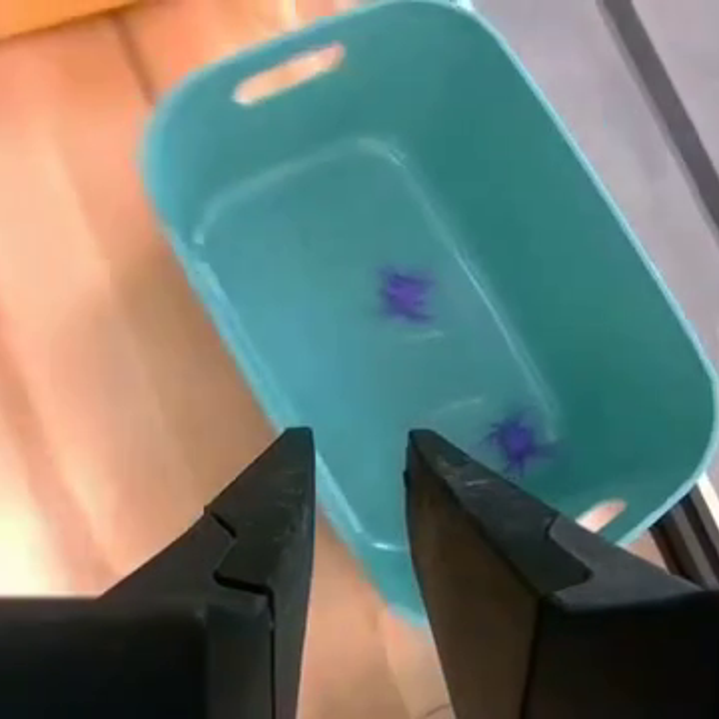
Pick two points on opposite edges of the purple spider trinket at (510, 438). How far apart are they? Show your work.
Real size ≈ 2.3 cm
Edges: (497, 421), (529, 462)
Size in pixels = √((529 - 497)² + (462 - 421)²) = 52 px
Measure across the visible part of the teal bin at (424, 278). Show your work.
Real size ≈ 14.8 cm
Edges: (257, 399), (604, 192)
Size in pixels = √((604 - 257)² + (399 - 192)²) = 404 px
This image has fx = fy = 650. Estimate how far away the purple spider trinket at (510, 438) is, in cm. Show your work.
Depth = focal length · real size / size in pixels = 650 · 2.3 / 52 = 28.7 cm
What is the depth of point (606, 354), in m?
0.26
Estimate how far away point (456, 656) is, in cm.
8.2
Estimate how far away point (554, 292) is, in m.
0.27
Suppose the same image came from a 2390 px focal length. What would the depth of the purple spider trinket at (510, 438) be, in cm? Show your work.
Depth = focal length · real size / size in pixels = 2390 · 2.3 / 52 = 105.7 cm
